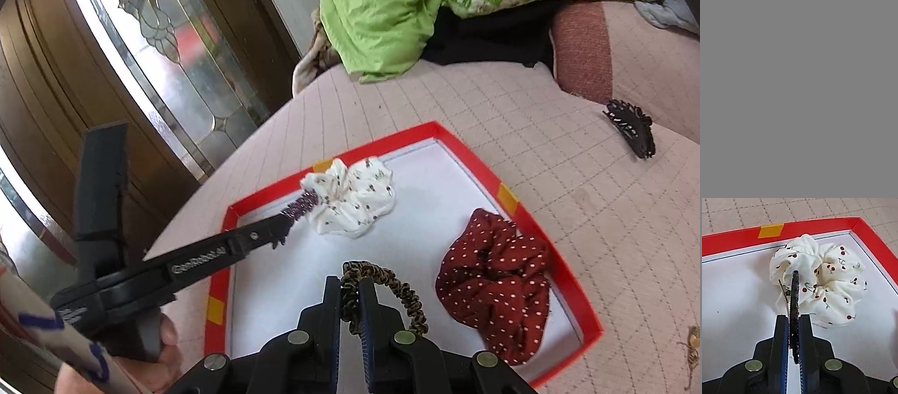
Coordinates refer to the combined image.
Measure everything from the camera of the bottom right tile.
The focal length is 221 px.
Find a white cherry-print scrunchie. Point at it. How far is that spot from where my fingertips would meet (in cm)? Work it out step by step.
Where the fingertips would meet: at (793, 321), depth ≈ 13.1 cm
White cherry-print scrunchie: at (831, 283), depth ≈ 17.4 cm
Ahead = object depth − fingertip depth = 17.4 − 13.1 = 4.3 cm
Right of the fingertips ≈ 3.0 cm
Down from the fingertips ≈ -1.9 cm
Straight-line distance = √(ahead² + right² + down²) = √(4.3² + 3.0² + (-1.9)²) = 5.6 cm
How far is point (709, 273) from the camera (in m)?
0.167
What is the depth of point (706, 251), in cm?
17.0
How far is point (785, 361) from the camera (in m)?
0.084
